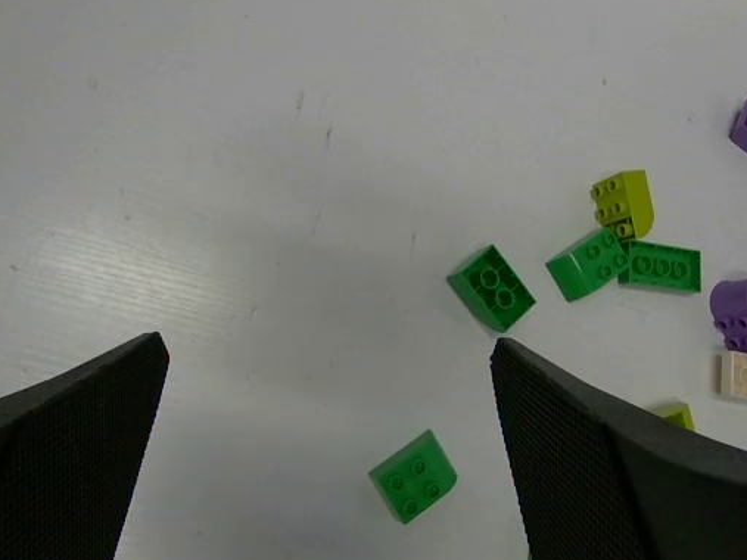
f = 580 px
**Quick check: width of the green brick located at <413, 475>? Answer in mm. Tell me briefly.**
About 45 millimetres, judging by the image.

